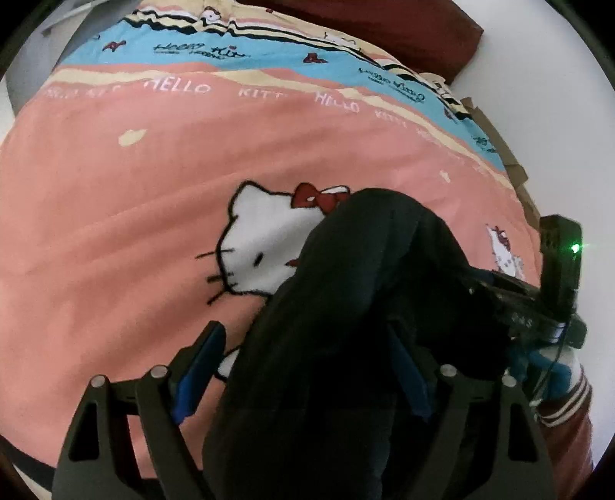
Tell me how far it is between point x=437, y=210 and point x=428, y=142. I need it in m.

0.219

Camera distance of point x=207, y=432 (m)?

0.117

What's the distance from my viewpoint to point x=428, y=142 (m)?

0.434

